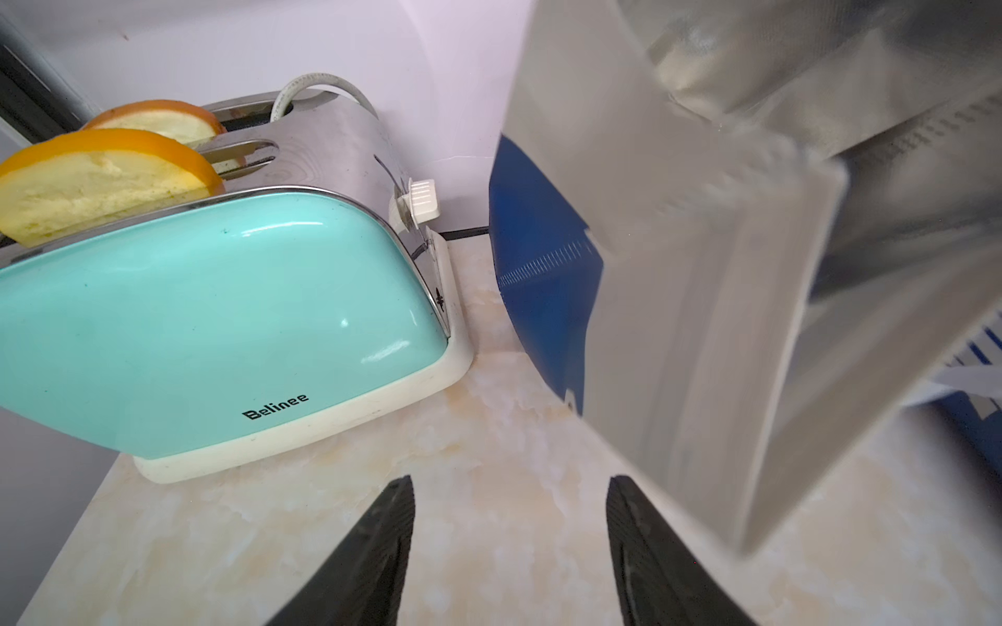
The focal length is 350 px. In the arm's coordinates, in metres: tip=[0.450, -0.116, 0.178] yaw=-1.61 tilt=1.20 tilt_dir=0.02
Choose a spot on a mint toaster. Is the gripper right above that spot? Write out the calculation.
Mint toaster: at (217, 329)
Going straight down, the gripper lands at: (543, 573)
Error right in the image ≈ -0.163 m
Error up in the image ≈ 0.091 m
Image right, in the arm's axes = (cos(yaw), sin(yaw)) = (cos(-1.61), sin(-1.61)) = (-0.039, -0.999)
Image up, in the arm's axes = (-sin(yaw), cos(yaw)) = (0.999, -0.039)
Move = error right * image right + error up * image up = -0.163 * (-0.039, -0.999) + 0.091 * (0.999, -0.039) = (0.097, 0.159) m
Goal = tip + move = (0.450, -0.116) + (0.097, 0.159) = (0.547, 0.043) m
Distance to move = sqrt(0.097^2 + 0.159^2) = 0.186 m
Lined up (within 0.02 m)? 0.186 >= 0.02, so no
